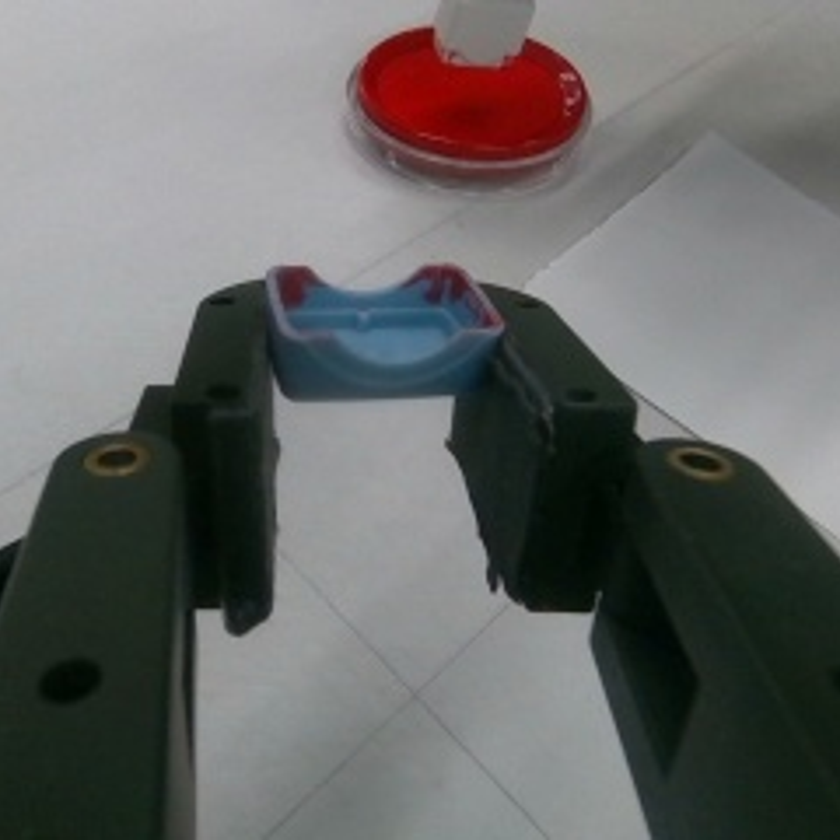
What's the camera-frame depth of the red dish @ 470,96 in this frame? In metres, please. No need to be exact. about 0.25 metres
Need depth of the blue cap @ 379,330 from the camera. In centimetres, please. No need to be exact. about 11 centimetres
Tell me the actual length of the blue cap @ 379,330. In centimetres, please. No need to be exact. about 3 centimetres
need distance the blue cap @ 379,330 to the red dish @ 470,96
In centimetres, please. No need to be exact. about 17 centimetres
